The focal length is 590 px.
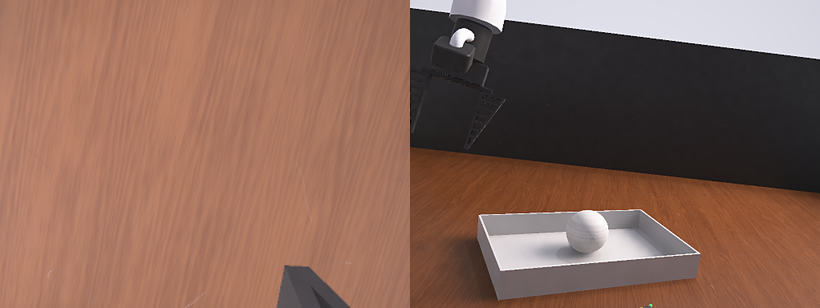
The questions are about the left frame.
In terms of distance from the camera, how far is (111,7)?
0.226 metres

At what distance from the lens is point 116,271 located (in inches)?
10.48

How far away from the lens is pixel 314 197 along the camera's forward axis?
0.290m

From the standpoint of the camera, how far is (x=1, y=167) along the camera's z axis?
0.760 feet

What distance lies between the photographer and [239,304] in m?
0.296

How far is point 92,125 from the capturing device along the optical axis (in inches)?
9.42
